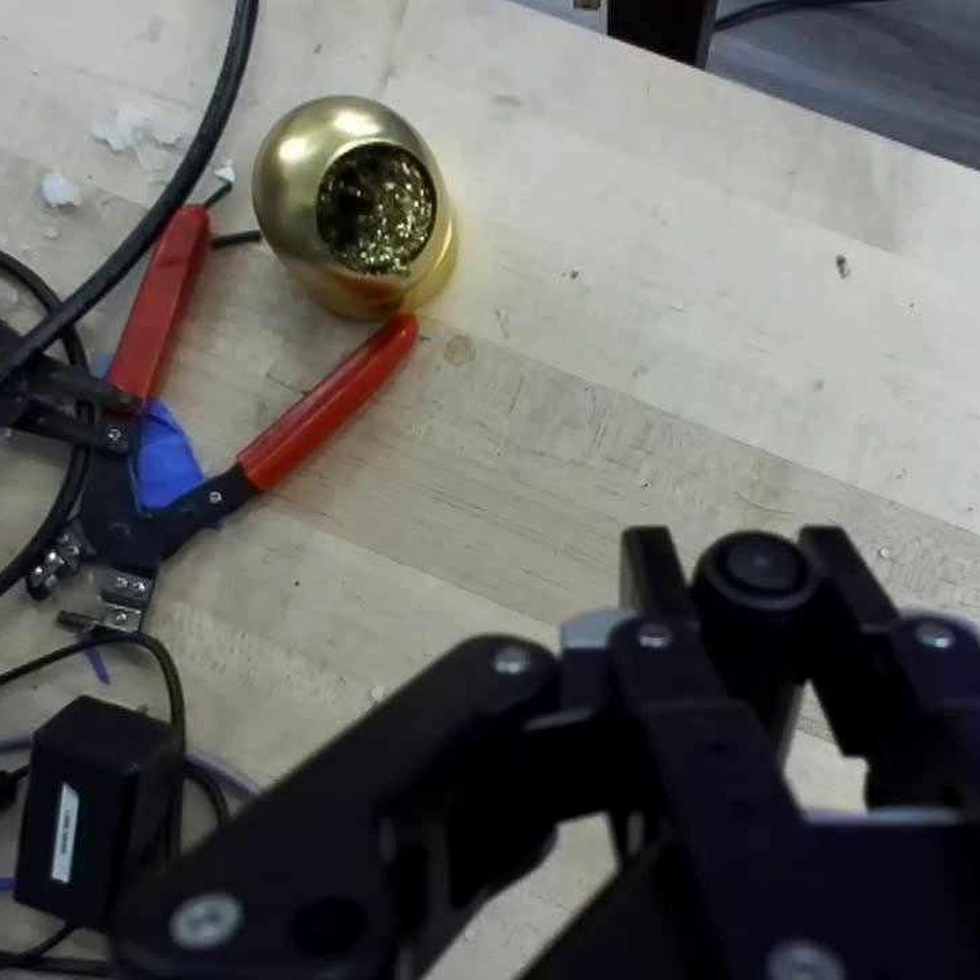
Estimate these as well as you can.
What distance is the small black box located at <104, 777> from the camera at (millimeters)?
322 millimeters.
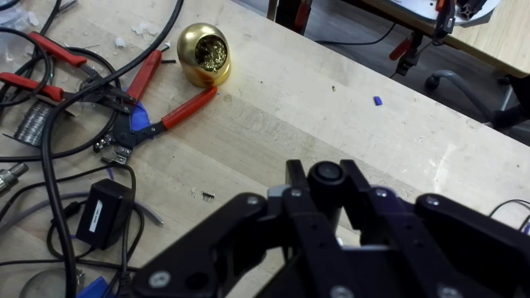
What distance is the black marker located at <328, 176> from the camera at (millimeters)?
145 millimeters.
